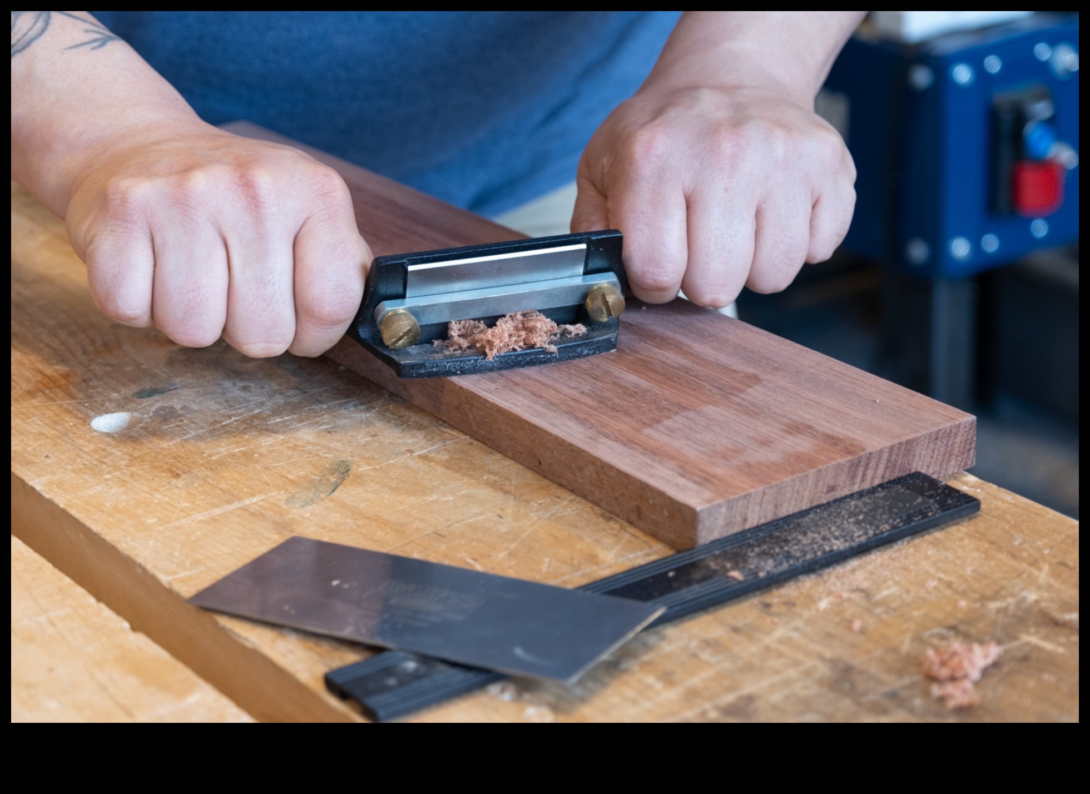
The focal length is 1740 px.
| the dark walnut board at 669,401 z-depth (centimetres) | 61.0 |
